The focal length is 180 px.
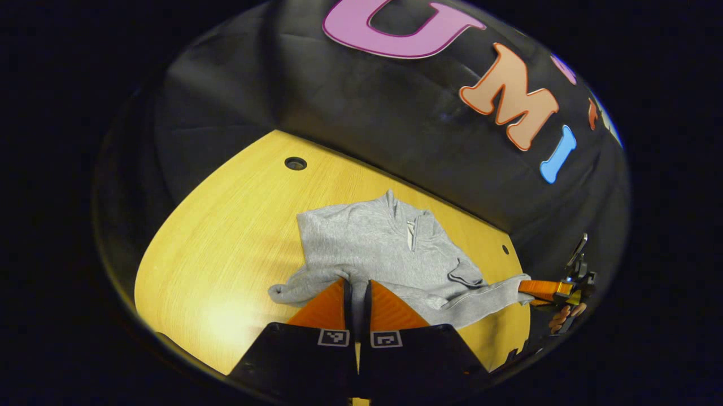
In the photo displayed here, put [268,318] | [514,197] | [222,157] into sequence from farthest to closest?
[514,197] > [222,157] > [268,318]

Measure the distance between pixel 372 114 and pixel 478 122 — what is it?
256mm

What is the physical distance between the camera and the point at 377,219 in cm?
35.9

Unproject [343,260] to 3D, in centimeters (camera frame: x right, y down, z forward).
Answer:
(-2.8, 9.5, 26.4)

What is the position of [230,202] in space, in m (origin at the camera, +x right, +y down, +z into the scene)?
(-0.235, -0.007, 0.264)

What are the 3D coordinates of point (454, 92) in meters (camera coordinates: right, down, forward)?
(0.194, -0.269, 0.269)

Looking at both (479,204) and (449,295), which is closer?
(449,295)

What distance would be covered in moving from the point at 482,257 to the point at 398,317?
0.55 m

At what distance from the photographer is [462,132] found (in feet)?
1.17

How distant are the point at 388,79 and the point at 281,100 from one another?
23.7 centimetres

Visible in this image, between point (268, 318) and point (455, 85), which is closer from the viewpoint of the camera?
point (268, 318)

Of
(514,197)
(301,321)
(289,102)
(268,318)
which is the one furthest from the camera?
(514,197)

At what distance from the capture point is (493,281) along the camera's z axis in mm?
421

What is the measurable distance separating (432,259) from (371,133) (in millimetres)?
348

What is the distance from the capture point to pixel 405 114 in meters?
0.33

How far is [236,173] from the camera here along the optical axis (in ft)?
1.01

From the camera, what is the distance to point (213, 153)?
349 mm

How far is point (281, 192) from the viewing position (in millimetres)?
331

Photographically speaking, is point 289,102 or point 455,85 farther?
point 289,102

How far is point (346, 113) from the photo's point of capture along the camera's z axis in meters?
0.35

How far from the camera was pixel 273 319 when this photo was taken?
175mm

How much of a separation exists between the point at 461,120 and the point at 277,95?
420 millimetres

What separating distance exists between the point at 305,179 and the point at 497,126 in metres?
0.49
